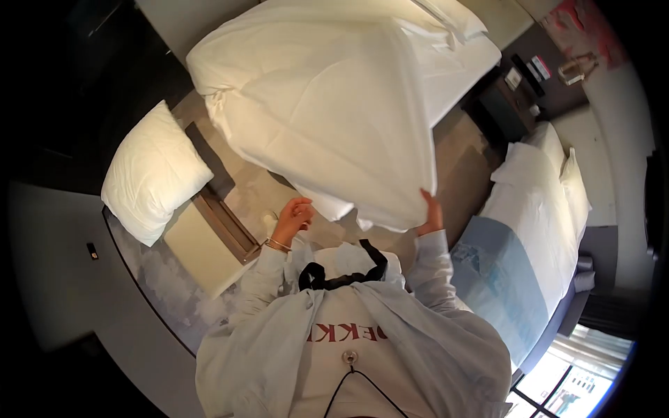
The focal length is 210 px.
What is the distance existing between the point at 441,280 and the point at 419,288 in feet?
0.170

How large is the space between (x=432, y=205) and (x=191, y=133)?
1.686 meters

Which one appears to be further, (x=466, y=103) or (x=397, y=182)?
(x=466, y=103)

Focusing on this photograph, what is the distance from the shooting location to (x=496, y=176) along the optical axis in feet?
3.708

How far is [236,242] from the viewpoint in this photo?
3.342 feet

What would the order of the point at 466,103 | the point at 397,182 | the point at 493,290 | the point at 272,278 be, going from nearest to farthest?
the point at 272,278, the point at 397,182, the point at 493,290, the point at 466,103

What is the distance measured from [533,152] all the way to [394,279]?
4.842 ft

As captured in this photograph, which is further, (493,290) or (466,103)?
(466,103)

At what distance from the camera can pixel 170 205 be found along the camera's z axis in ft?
2.705

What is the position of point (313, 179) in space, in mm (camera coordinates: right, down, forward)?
(-62, -72, 601)

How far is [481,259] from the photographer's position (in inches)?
34.25

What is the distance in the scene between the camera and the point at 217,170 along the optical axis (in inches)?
52.44

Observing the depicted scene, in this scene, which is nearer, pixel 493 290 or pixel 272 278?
pixel 272 278

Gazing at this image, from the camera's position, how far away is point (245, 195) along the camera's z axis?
1346mm

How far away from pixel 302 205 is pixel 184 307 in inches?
59.99

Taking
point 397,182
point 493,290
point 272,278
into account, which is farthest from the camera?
point 493,290

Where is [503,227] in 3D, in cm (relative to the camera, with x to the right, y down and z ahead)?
(91.3, 12.4, 89.7)

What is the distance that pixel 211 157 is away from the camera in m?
1.331

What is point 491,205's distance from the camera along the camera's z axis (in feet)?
3.387

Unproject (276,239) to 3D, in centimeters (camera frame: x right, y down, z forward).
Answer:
(-11.9, 7.1, 41.7)

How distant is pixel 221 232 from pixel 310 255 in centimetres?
66.9

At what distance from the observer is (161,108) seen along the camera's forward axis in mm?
806

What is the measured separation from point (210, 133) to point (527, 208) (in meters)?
2.188
